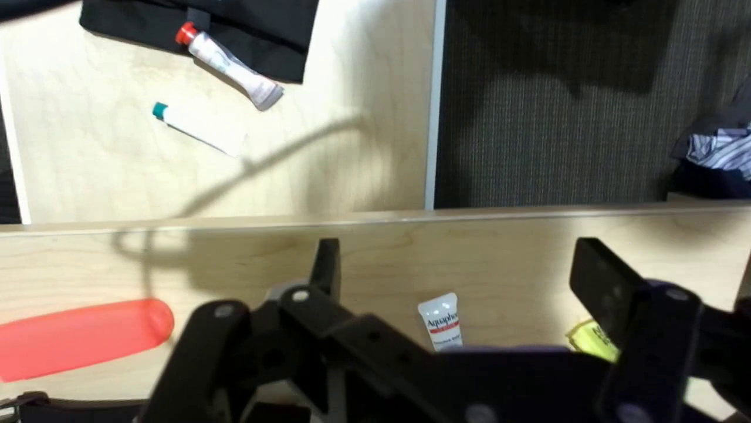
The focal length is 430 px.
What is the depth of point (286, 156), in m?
0.360
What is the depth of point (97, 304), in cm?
30.2
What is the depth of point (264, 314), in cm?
11.5
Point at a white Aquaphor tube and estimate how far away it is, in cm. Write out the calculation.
Pixel: (439, 312)
Endpoints: (427, 329), (458, 318)
Apparent size = √((458 - 427)² + (329 - 318)²) = 33 px
Actual size ≈ 2.4 cm
Distance from the camera = focal length · actual size / apparent size = 430 · 2.4 / 33 = 31.3 cm
